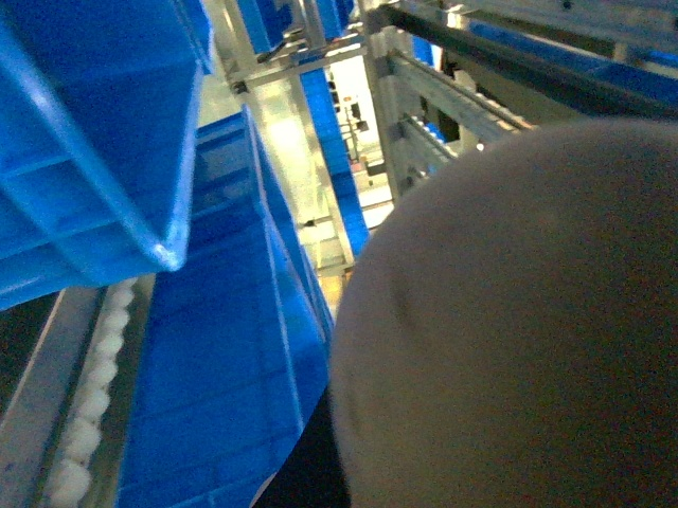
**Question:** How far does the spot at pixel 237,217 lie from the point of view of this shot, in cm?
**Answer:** about 64.8 centimeters

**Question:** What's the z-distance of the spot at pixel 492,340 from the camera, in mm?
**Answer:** about 62 millimeters

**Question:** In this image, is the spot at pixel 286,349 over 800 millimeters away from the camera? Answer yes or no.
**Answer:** no

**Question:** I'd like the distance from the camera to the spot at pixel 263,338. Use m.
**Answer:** about 0.458 meters

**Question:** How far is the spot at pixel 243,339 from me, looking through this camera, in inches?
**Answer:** about 18.2 inches

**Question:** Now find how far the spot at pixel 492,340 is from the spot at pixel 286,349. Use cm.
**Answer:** about 39.7 centimeters

